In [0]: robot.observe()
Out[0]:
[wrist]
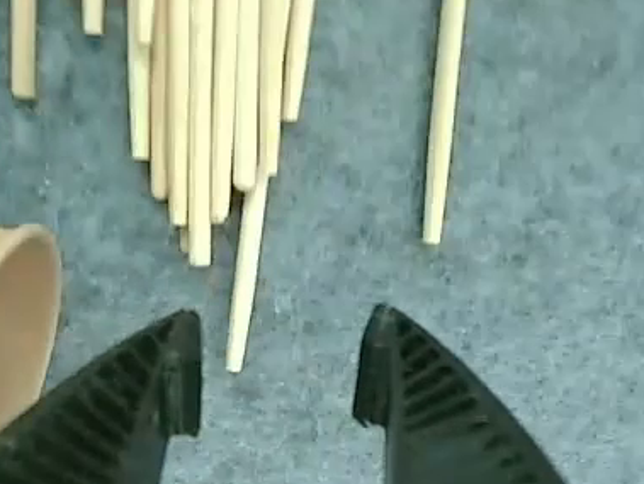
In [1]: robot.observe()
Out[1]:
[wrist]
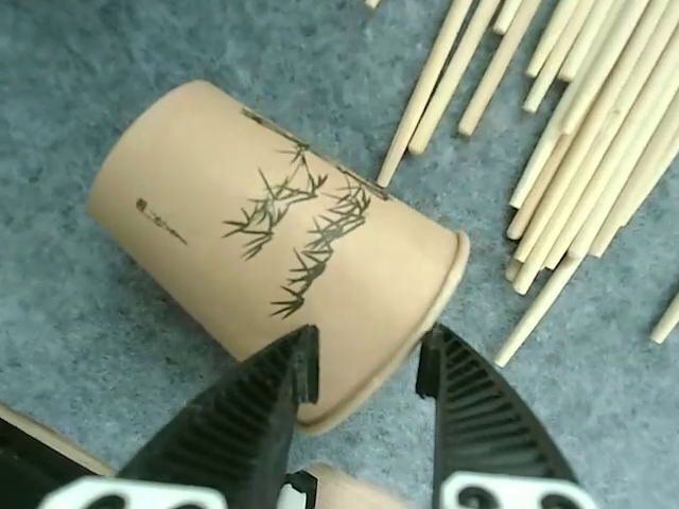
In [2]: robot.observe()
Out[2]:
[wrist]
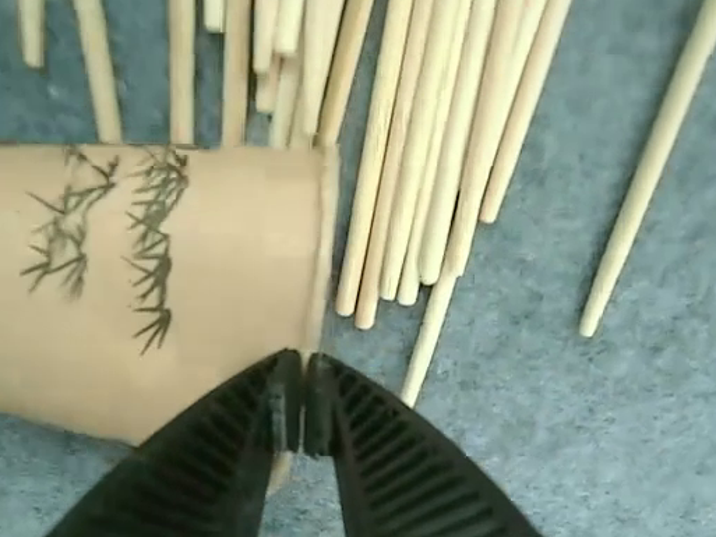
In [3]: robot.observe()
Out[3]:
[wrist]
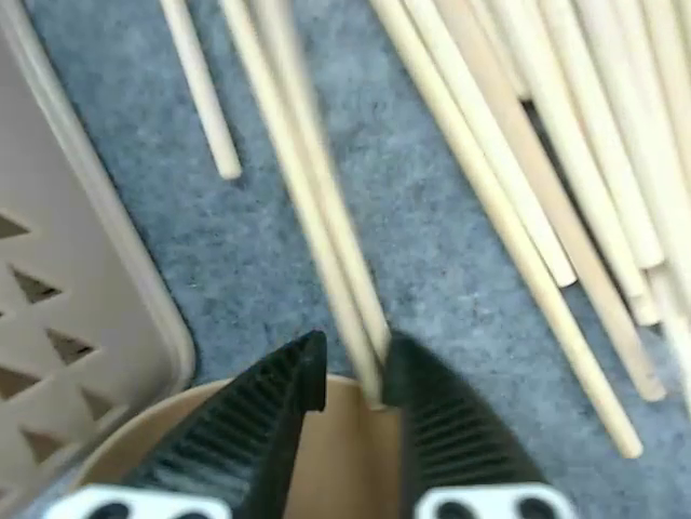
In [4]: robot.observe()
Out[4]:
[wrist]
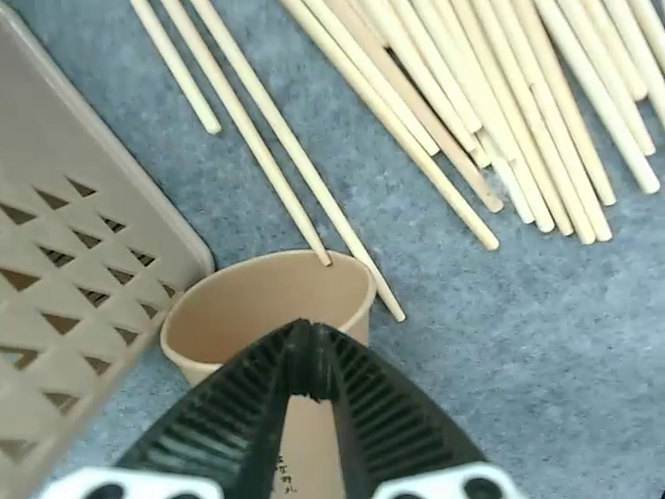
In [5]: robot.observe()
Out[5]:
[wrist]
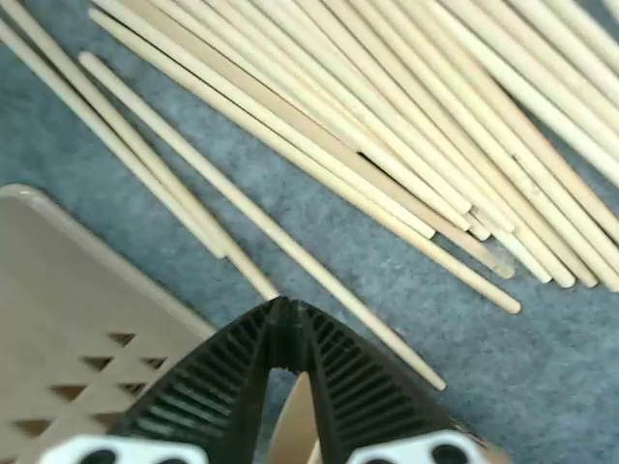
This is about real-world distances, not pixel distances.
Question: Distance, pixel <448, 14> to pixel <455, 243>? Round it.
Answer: 3 in

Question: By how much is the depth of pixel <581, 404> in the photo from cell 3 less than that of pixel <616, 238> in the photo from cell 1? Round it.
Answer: 2 in

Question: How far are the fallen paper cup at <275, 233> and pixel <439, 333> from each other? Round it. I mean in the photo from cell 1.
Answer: 2 in

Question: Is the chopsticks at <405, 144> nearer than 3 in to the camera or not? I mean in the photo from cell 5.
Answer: no

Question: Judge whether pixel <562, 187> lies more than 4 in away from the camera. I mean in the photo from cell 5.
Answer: yes

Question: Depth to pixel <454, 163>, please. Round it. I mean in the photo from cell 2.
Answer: 6 in

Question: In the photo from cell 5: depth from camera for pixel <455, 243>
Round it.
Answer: 7 in

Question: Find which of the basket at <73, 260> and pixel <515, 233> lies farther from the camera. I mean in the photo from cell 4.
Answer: pixel <515, 233>

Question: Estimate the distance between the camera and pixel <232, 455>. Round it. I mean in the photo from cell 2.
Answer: 4 in

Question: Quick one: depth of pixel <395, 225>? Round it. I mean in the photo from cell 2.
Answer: 7 in

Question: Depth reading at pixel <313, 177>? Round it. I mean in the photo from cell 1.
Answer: 5 in

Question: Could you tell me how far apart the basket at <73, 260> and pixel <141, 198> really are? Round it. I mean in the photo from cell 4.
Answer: 2 in

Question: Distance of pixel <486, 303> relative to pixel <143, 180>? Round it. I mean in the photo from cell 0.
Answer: 4 in

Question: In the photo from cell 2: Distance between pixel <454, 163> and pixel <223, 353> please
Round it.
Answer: 3 in

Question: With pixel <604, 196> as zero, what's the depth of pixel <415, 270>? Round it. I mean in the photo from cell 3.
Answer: 1 in

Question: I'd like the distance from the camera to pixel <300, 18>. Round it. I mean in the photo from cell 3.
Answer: 5 in

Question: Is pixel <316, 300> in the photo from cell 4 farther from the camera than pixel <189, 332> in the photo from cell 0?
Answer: yes

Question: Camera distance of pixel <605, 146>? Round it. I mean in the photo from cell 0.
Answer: 8 in

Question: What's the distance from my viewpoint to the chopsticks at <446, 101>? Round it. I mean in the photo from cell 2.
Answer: 6 in

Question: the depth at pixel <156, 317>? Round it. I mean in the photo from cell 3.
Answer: 6 in

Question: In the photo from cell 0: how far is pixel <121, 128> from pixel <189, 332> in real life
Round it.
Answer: 3 in

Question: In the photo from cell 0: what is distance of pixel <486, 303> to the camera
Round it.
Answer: 8 in

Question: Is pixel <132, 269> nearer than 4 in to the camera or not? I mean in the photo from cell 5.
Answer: no

